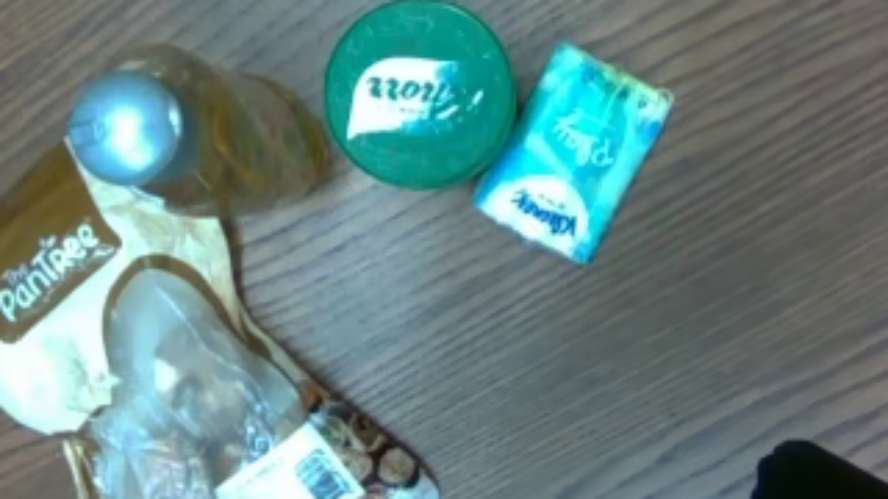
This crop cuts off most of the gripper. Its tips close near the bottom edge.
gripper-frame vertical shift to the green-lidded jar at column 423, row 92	down by 0.034 metres
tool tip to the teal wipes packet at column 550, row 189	0.272 metres
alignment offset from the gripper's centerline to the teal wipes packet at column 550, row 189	right by 0.086 metres, then down by 0.087 metres
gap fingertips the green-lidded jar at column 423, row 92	0.214 metres
